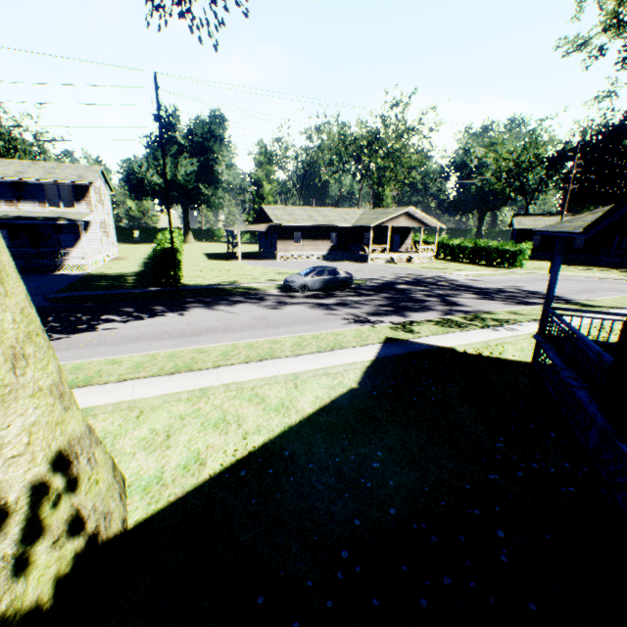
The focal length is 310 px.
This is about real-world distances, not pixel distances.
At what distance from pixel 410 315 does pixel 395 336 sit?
3.92 meters

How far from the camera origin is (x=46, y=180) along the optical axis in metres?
28.5

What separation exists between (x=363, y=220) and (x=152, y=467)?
37859 millimetres

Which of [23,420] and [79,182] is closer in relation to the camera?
[23,420]

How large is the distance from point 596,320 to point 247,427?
18092mm

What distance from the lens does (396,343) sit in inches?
483

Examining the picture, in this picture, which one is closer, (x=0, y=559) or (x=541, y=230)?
(x=0, y=559)

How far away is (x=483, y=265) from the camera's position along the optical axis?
1538 inches

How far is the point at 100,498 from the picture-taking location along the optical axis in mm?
4160

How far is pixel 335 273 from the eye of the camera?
21859mm

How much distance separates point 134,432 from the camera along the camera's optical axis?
6.96 meters

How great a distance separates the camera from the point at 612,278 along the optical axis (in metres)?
29.5

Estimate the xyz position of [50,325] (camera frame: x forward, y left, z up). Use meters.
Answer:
(13.79, 11.57, -0.54)

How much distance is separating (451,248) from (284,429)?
4281cm

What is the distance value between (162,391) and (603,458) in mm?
9984

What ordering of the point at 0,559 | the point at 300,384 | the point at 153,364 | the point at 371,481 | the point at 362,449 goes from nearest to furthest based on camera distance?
the point at 0,559 < the point at 371,481 < the point at 362,449 < the point at 300,384 < the point at 153,364

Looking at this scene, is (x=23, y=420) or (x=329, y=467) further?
(x=329, y=467)

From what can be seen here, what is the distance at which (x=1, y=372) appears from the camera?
3.11 meters

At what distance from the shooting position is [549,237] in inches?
1769

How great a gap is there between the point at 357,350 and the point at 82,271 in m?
28.3

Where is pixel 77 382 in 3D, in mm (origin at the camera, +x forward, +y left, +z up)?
(8844, 6647, -1948)

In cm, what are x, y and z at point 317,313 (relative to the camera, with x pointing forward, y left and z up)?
(1658, -23, 3)

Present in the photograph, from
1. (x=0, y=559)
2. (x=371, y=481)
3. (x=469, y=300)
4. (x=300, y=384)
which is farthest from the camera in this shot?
(x=469, y=300)
